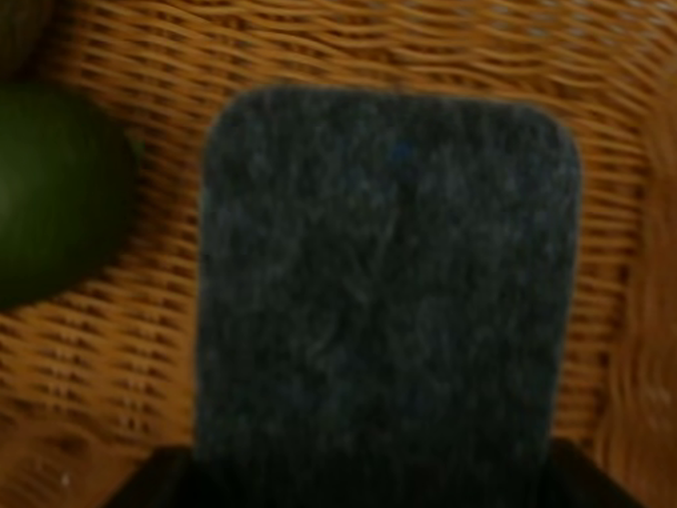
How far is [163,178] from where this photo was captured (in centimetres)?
22.3

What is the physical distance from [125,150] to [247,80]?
0.131ft

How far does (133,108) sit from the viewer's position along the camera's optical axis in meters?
0.23

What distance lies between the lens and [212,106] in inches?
8.80

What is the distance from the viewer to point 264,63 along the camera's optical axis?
0.734 feet

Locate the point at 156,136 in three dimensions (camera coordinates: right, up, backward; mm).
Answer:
(-50, 32, -224)

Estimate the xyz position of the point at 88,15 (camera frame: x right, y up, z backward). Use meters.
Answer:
(-0.069, 0.066, -0.227)

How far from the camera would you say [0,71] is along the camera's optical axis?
20.8 cm

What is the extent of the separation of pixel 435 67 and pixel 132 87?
0.08 metres

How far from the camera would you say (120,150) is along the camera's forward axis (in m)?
0.20

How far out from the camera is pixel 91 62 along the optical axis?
0.745 feet

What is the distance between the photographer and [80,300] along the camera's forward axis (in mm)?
220

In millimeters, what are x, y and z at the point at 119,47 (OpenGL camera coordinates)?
(-61, 57, -226)

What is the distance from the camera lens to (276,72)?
0.22m
